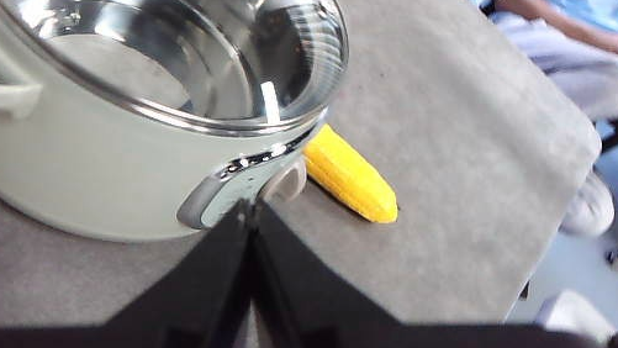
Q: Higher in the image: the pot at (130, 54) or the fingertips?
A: the pot at (130, 54)
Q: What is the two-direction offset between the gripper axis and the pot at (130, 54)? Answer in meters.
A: 0.098 m to the left, 0.051 m down
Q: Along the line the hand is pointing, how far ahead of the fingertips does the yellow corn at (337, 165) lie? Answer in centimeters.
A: 30.1 cm
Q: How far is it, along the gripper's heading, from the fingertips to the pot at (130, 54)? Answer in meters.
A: 0.329 m
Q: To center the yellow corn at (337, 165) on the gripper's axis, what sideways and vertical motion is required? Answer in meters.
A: 0.072 m to the right, 0.138 m down
